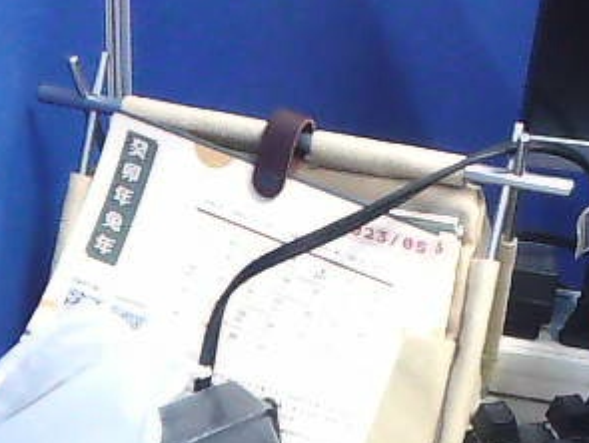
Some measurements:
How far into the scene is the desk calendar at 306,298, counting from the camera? It's 396mm away.
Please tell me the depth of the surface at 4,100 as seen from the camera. 433mm, roughly.
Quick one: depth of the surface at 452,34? It's 581mm away.
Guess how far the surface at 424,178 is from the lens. It's roughly 384mm from the lens.
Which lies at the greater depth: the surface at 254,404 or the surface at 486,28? Farther: the surface at 486,28
